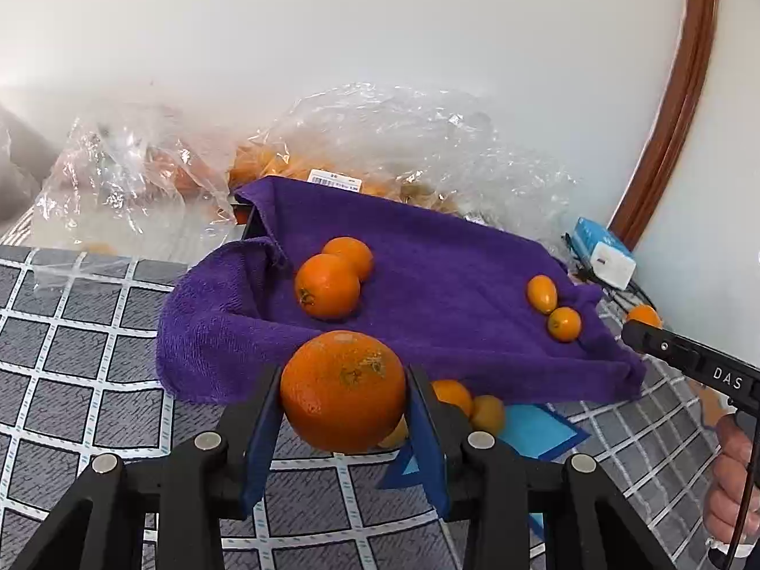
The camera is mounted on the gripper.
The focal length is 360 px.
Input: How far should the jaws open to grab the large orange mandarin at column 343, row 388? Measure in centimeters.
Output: 3.7cm.
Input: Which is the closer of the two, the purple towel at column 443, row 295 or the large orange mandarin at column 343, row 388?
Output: The large orange mandarin.
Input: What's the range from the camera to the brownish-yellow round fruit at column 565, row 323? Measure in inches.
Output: 10.9in.
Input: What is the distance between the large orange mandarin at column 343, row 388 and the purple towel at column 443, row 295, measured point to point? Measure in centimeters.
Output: 22.1cm.
